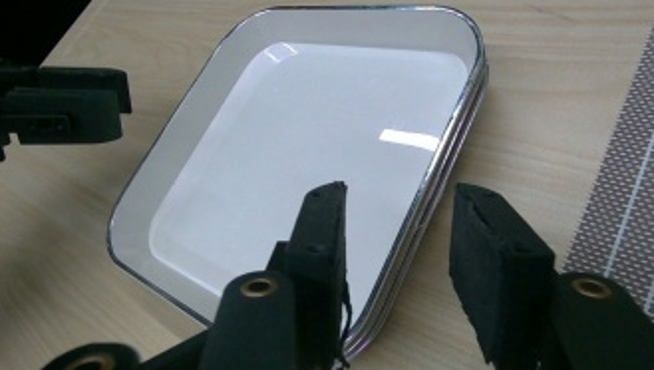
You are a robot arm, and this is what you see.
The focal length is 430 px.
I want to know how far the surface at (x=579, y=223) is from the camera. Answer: 0.141 metres
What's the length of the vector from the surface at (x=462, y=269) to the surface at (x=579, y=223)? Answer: 0.084 metres
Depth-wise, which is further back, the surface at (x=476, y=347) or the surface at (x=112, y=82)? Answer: The surface at (x=112, y=82)
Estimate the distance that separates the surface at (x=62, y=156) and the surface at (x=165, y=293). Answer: 0.220 metres
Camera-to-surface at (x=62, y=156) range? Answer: 0.339 metres
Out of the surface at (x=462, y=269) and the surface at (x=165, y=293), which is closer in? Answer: The surface at (x=462, y=269)
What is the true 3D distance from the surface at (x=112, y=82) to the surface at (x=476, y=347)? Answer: 0.210 metres
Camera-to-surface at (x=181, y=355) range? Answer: 0.066 metres
